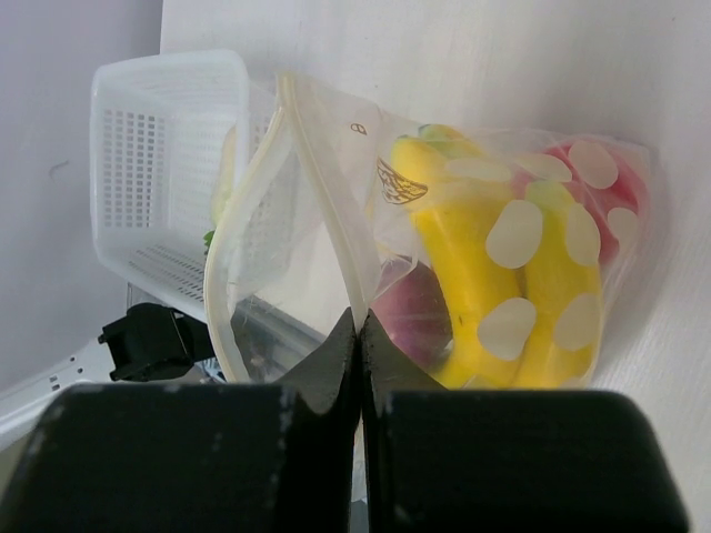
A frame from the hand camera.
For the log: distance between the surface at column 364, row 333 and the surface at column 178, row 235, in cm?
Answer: about 56.3 cm
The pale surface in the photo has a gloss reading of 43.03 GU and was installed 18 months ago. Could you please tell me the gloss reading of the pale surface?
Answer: 43.03 GU
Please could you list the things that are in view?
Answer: In view are a clear zip bag holding yellow, reddish and purple produce-like items, a white plastic basket, a black gripper and part of another robot arm.
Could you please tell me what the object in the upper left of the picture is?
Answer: It is a white plastic basket with small holes in its sides.
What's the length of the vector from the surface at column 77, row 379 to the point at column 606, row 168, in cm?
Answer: about 53.0 cm
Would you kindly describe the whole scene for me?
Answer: A black gripper is at the edge of an open, clear zip bag with white dots, lying on a pale surface. Inside the bag are yellow, reddish and purple items that look like fruit or vegetables. To the left are a white perforated basket and part of a white and black robot arm.
